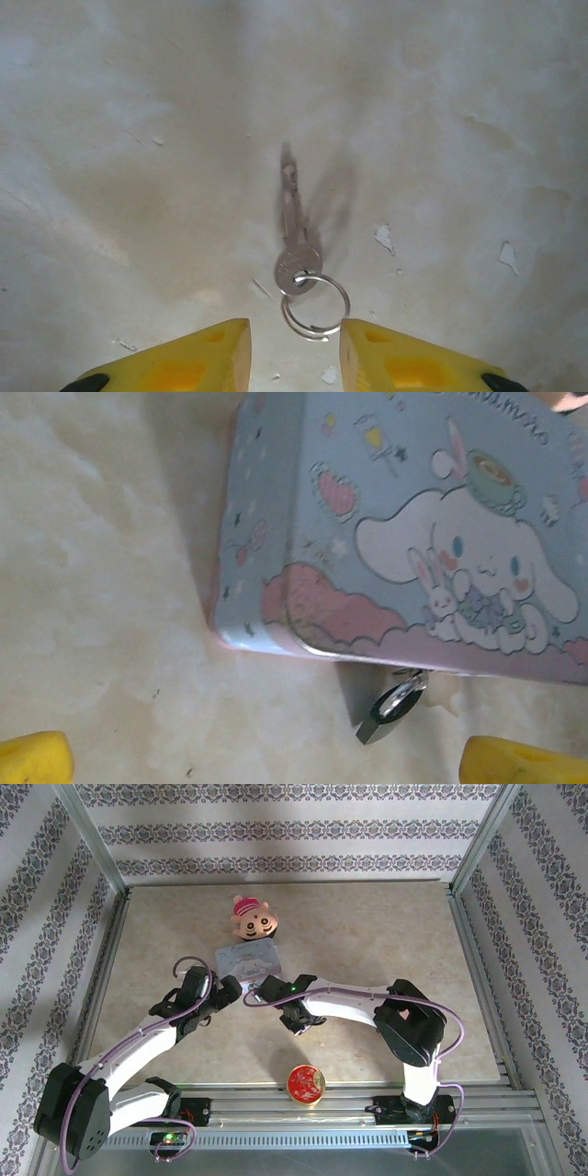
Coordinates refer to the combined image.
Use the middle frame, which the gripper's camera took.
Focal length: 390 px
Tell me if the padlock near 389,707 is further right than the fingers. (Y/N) Y
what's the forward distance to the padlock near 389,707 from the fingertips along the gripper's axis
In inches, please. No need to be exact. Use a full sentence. The forward distance from the fingertips along the approach axis to the padlock near 389,707 is 3 inches.
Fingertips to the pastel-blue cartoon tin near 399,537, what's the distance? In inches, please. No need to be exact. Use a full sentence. Distance from the claw tips to the pastel-blue cartoon tin near 399,537 is estimated at 3 inches.
